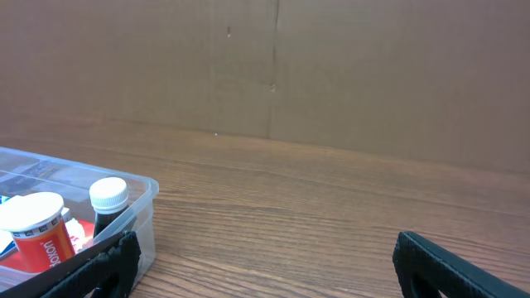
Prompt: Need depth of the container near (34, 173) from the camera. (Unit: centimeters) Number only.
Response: 32.7

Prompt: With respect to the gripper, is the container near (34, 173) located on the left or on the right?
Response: left

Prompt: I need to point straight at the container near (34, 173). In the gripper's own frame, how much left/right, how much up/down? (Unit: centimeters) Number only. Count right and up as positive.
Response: (-28.2, -9.3)

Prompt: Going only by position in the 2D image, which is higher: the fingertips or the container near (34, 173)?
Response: the container near (34, 173)

